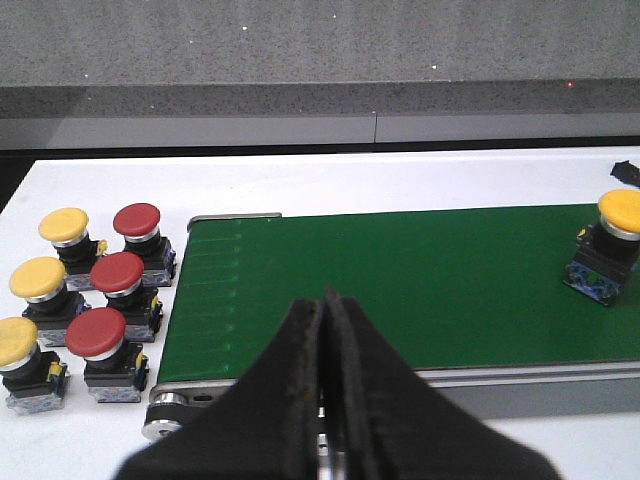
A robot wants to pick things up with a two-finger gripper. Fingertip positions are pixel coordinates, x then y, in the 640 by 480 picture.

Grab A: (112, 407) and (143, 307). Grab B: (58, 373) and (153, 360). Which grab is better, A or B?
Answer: B

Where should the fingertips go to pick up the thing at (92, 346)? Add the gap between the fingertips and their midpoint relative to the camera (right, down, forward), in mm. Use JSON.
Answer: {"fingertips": [[78, 387], [139, 324]], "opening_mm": 57, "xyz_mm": [-150, 97, 352]}

